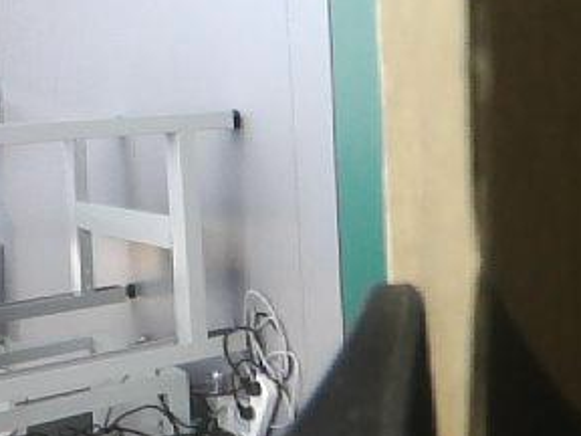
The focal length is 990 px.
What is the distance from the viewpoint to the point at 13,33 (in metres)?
4.053

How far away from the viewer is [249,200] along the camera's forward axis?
2.489 meters

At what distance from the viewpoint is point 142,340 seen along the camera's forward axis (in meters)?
3.052

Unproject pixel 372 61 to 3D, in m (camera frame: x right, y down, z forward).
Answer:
(0.038, -0.074, 0.471)

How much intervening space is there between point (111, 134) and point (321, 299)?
26.99 inches

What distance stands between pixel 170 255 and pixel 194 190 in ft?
1.195

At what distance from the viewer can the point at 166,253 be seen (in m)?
2.886

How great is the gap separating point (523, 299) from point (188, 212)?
2.416 metres

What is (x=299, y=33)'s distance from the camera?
2192 mm

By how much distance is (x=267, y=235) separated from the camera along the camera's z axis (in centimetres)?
242.9

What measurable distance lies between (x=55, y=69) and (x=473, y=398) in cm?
370.1

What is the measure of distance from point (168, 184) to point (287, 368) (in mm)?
541

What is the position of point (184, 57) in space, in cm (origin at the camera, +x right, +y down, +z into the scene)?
(-28.6, -43.4, 272.2)

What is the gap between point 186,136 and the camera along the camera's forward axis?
248.0 centimetres

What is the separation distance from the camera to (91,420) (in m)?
2.802

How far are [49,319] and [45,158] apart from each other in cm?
58.2

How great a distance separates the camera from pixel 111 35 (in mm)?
3161

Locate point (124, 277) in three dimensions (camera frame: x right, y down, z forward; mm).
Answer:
(-501, 175, 3212)
